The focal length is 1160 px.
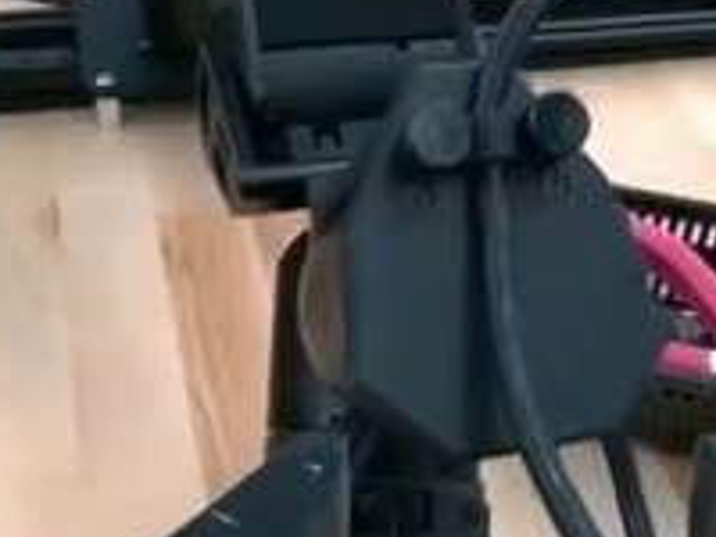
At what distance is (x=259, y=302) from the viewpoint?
51.3 cm

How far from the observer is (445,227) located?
21.7cm

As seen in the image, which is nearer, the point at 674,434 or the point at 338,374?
the point at 338,374

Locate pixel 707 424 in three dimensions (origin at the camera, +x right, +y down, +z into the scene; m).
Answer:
(0.134, 0.060, 0.439)

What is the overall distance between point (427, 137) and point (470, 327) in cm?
3.6

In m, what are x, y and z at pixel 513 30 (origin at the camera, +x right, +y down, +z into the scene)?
(0.031, -0.046, 0.227)

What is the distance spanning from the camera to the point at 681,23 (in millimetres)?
699

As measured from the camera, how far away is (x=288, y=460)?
98 millimetres

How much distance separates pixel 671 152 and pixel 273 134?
1.269 feet

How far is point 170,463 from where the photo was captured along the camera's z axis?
44.2 cm

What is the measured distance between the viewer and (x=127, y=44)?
63.0cm

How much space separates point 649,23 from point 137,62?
11.95 inches

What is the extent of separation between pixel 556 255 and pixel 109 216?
0.37 m

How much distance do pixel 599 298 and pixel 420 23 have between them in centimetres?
10.4

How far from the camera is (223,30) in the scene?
300 millimetres

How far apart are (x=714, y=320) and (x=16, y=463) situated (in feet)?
0.90

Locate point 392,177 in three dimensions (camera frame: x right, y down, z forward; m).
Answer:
(0.007, -0.017, 0.217)

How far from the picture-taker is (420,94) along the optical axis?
0.731 ft

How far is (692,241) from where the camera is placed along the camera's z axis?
493 millimetres
